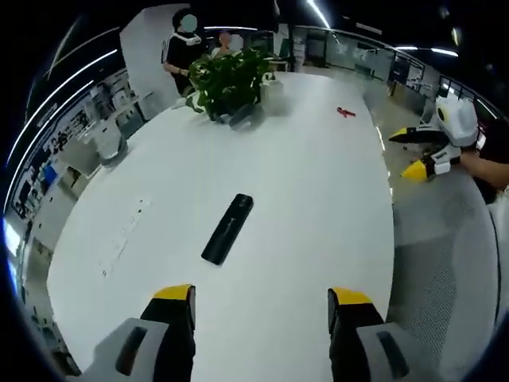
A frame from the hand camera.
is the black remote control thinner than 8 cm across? Yes.
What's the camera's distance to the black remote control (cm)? 30.6 cm.
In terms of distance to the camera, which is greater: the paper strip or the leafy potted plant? The leafy potted plant.
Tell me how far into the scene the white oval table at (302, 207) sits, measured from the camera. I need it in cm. 33.5 cm.
